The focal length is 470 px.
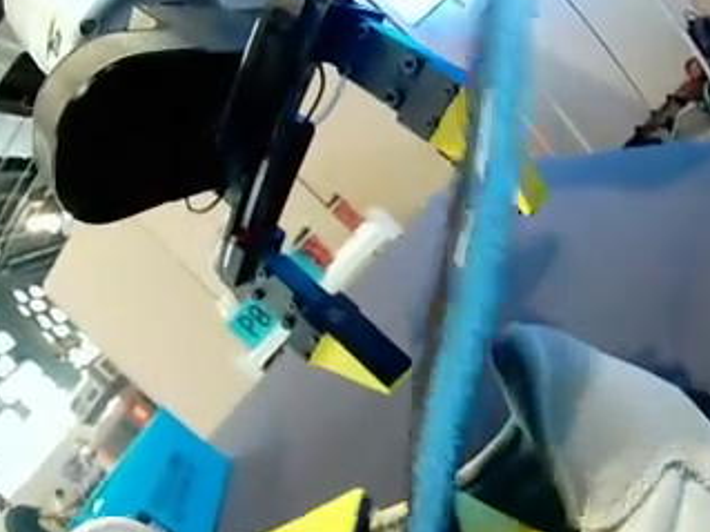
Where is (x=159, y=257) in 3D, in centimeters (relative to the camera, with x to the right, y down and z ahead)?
(-103.6, -6.4, 234.1)

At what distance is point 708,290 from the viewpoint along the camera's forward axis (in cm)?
20.0

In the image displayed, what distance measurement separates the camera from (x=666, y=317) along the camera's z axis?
21.6cm

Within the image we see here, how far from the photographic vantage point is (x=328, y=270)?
69.01 inches

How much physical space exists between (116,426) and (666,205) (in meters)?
4.550

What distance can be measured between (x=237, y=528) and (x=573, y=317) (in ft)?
1.383

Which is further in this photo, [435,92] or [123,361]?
[123,361]

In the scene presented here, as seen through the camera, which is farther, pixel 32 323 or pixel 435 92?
pixel 32 323

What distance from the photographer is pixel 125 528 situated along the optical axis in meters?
0.119

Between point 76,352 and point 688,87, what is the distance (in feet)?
17.655

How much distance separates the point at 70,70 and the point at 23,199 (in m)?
6.480

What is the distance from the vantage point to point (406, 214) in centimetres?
206.8

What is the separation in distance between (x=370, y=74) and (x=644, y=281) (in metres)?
0.218

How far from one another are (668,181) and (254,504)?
0.525m

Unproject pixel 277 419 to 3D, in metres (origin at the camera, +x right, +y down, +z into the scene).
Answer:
(-0.117, 0.221, 0.655)

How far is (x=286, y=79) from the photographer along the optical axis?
6.20 inches

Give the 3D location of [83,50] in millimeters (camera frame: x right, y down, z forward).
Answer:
(-94, -75, 130)

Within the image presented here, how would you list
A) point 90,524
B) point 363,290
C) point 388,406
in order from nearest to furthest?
point 90,524
point 388,406
point 363,290

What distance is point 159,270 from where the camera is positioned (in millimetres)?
2356

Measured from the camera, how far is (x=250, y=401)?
89.1 cm

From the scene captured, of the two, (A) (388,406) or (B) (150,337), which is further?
(B) (150,337)

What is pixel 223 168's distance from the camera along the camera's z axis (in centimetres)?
18.5

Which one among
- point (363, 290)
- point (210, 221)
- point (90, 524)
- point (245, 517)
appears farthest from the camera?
point (210, 221)
